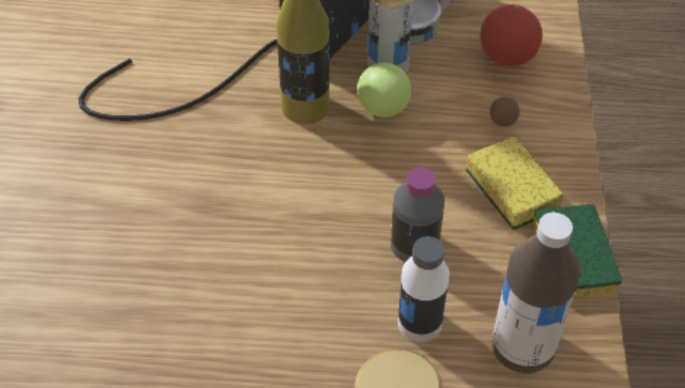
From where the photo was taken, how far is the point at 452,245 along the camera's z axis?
3.591ft

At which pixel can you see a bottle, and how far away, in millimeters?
[537, 296], 887 millimeters

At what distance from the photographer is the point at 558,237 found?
0.85 m

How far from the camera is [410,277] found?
0.95 m

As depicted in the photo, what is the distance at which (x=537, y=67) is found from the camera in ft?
4.21

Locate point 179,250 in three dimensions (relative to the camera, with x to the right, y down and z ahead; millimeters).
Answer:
(-176, 61, 1092)

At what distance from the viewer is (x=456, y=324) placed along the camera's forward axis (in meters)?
1.03

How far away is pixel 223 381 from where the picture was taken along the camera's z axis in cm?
98.9

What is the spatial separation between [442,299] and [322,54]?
33.9 cm

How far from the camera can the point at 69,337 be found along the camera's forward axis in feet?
3.35

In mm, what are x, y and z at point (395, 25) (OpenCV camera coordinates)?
(64, -204, 1180)

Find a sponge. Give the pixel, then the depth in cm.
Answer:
(513, 181), 111.8 cm

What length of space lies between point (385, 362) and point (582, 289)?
0.24m

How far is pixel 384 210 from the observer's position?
1.13 metres
